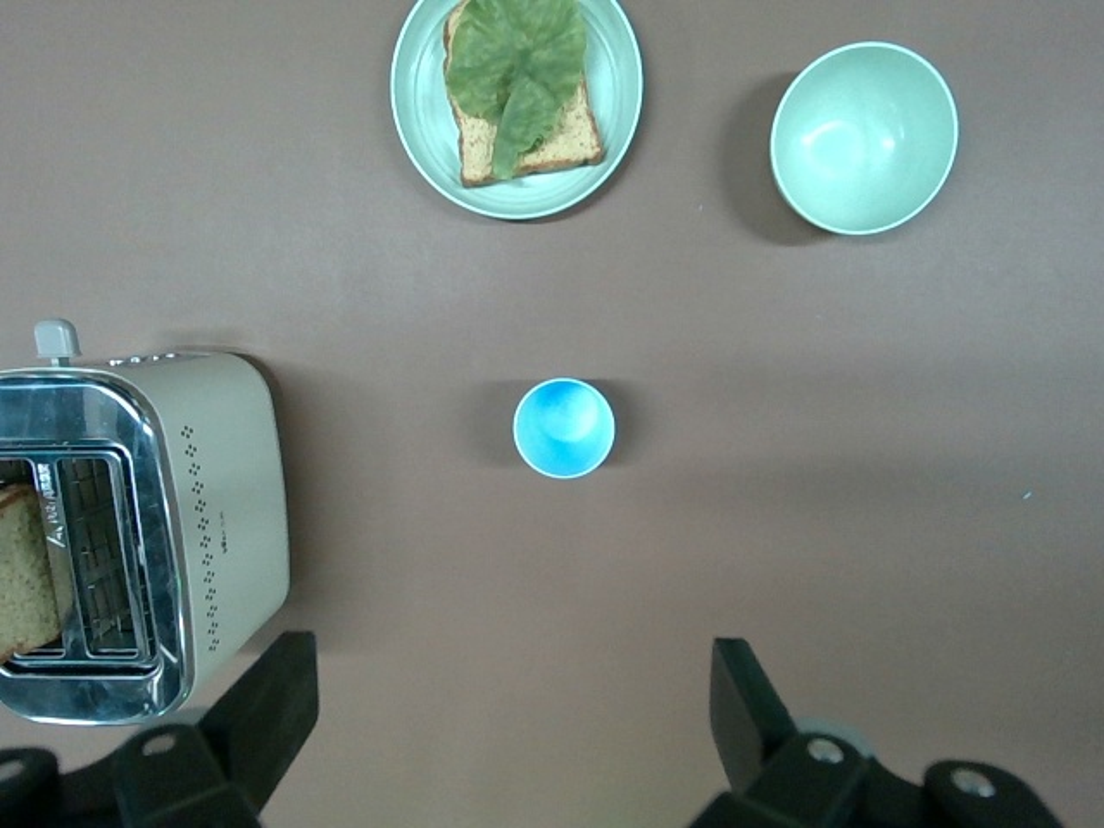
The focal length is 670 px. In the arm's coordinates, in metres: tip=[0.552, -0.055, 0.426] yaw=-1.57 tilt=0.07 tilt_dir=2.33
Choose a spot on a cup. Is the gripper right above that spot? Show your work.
Cup: at (566, 426)
Going straight down, the gripper lands at: (570, 427)
Offset right in the image ~ -0.003 m
Offset up in the image ~ 0.000 m
Image right, in the arm's axes = (cos(yaw), sin(yaw)) = (cos(-1.57), sin(-1.57)) = (0.001, -1.000)
Image up, in the arm's axes = (-sin(yaw), cos(yaw)) = (1.000, 0.001)
Move = offset right * image right + offset up * image up = -0.003 * (0.001, -1.000) + 0.000 * (1.000, 0.001) = (0.000, 0.003) m
Goal = tip + move = (0.552, -0.055) + (0.000, 0.003) = (0.552, -0.052) m
Distance to move = sqrt(0.000**2 + 0.003**2) = 0.003 m
Lined up (within 0.02 m)? 0.003 < 0.02, so yes
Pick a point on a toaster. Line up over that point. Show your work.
Toaster: at (137, 526)
Going straight down, the gripper lands at: (570, 427)
Offset right in the image ~ -0.281 m
Offset up in the image ~ -0.040 m
Image right, in the arm's axes = (cos(yaw), sin(yaw)) = (cos(-1.57), sin(-1.57)) = (0.001, -1.000)
Image up, in the arm's axes = (-sin(yaw), cos(yaw)) = (1.000, 0.001)
Move = offset right * image right + offset up * image up = -0.281 * (0.001, -1.000) + (-0.040) * (1.000, 0.001) = (-0.040, 0.281) m
Goal = tip + move = (0.552, -0.055) + (-0.040, 0.281) = (0.512, 0.226) m
Distance to move = sqrt((-0.040)**2 + 0.281**2) = 0.284 m
Lined up before moving (within 0.02 m)? 0.284 >= 0.02, so no
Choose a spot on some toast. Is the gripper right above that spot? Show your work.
Toast: at (23, 578)
Going straight down, the gripper lands at: (570, 427)
Offset right in the image ~ -0.363 m
Offset up in the image ~ -0.075 m
Image right, in the arm's axes = (cos(yaw), sin(yaw)) = (cos(-1.57), sin(-1.57)) = (0.001, -1.000)
Image up, in the arm's axes = (-sin(yaw), cos(yaw)) = (1.000, 0.001)
Move = offset right * image right + offset up * image up = -0.363 * (0.001, -1.000) + (-0.075) * (1.000, 0.001) = (-0.075, 0.363) m
Goal = tip + move = (0.552, -0.055) + (-0.075, 0.363) = (0.477, 0.308) m
Distance to move = sqrt((-0.075)**2 + 0.363**2) = 0.371 m
Lined up (within 0.02 m)? 0.371 >= 0.02, so no
